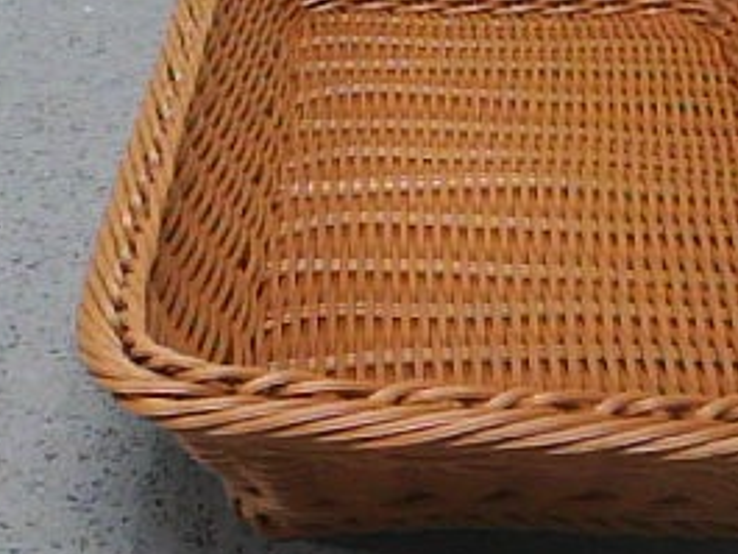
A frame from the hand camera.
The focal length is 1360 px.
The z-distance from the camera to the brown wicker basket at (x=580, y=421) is 28.2 cm.
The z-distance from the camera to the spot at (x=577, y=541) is 34.3 cm.
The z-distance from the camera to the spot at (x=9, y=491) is 35.1 cm.
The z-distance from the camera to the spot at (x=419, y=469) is 30.2 cm.
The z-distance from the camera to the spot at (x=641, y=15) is 56.1 cm.
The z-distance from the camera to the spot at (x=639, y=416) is 28.3 cm.
